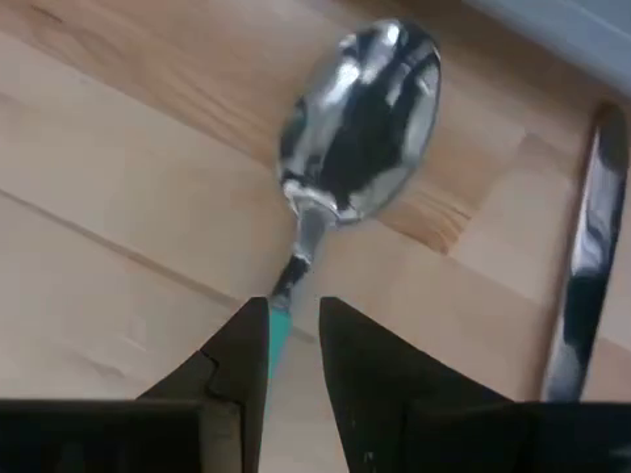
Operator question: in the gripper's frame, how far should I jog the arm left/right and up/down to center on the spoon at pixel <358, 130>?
It's 17 millimetres to the right and 43 millimetres up in the gripper's frame.
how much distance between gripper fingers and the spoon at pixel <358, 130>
That's about 50 millimetres.
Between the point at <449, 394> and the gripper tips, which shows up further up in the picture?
In the picture, the gripper tips appear further up.
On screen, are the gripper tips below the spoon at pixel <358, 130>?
Yes.
